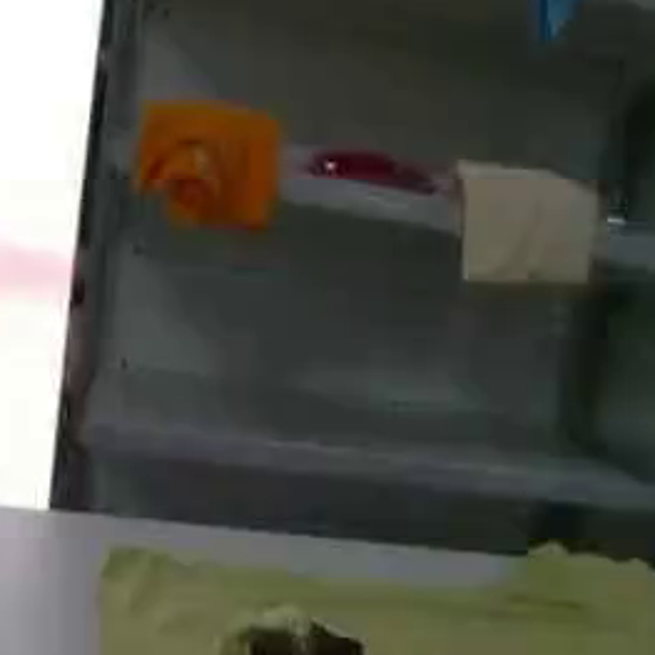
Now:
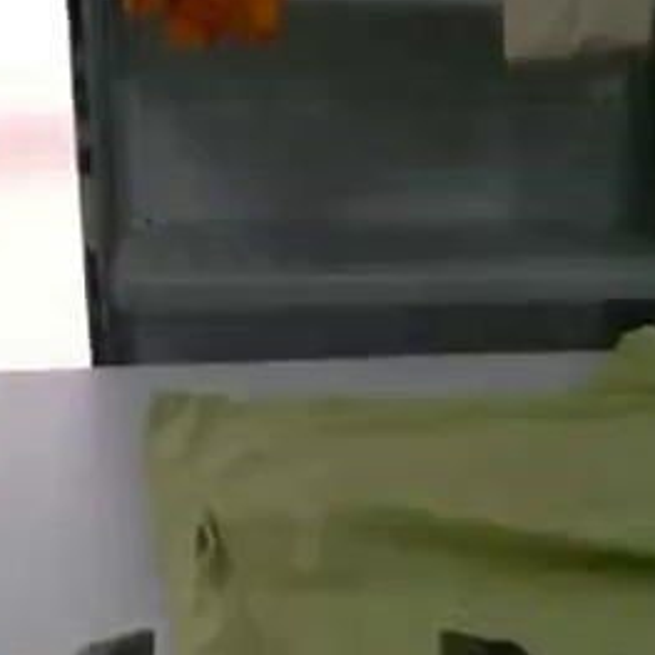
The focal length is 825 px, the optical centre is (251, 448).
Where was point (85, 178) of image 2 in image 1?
[75, 313]
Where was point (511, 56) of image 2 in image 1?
[468, 277]
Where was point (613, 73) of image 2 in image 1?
[558, 299]
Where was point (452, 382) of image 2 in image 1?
[379, 567]
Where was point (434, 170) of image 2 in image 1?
[393, 357]
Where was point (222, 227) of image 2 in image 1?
[192, 380]
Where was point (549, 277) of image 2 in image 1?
[485, 471]
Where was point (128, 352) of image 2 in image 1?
[84, 482]
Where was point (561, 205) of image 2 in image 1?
[504, 404]
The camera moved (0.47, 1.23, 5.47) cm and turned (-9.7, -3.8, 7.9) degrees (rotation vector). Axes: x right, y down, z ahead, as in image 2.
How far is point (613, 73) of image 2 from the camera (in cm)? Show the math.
Match in image 1: (558, 299)
Lens distortion: small
Without the rotation = (558, 299) rotated by (9.7, 3.8, -7.9) degrees = (604, 94)
Disparity in y = 94 − 73 = 21 px
Pixels from centre = 94 − 448 = -354 px
Depth = (focal length × move down − pixels from centre × move ahead) ÷ disparity = (825 × 1.23 − (-354) × 5.47) ÷ 21 = (1014.75 − (-1936.38)) ÷ 21 = 2951.13 ÷ 21 = 140.5 cm
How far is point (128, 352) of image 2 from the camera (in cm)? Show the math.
Match in image 1: (84, 482)
Lens distortion: small
Without the rotation = (84, 482) rotated by (9.7, 3.8, -7.9) degrees = (136, 361)
Disparity in y = 361 − 352 = 9 px, too small to triangulate
Depth ≈ 142.5 cm
